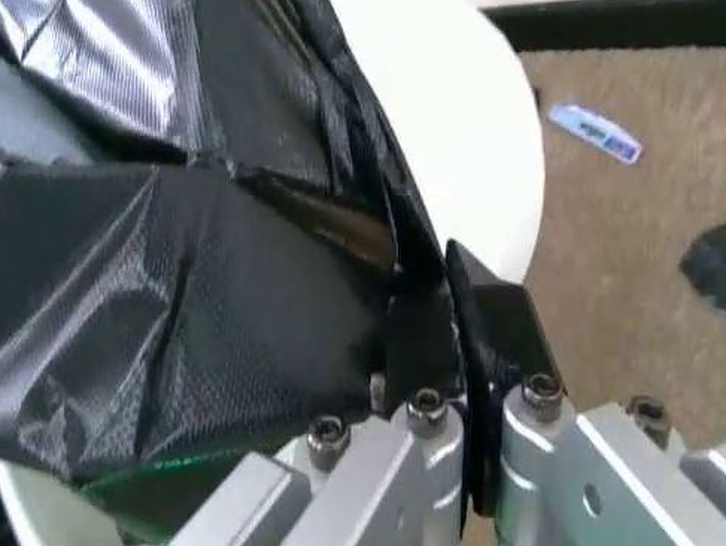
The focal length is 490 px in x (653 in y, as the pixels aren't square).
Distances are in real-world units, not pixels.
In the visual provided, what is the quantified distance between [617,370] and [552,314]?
7.3cm

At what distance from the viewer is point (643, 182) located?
46.2cm

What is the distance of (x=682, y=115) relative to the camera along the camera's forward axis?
0.46 m

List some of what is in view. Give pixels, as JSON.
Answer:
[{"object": "garbage bag", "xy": [149, 284]}]

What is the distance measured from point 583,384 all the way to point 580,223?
5.11 inches

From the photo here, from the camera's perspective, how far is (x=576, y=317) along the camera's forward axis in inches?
17.79

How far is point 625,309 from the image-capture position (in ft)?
1.42

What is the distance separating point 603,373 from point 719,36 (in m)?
0.29

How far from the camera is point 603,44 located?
52.8 cm

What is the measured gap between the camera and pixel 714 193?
424 millimetres

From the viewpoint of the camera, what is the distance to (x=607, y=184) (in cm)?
48.1

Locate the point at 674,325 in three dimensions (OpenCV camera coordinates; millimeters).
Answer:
(276, 35, 405)

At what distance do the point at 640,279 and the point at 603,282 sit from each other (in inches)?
1.29

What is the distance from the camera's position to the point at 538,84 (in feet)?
1.84

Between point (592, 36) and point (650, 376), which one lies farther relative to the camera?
point (592, 36)

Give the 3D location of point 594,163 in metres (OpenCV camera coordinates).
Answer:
(0.247, -0.088, 0.497)
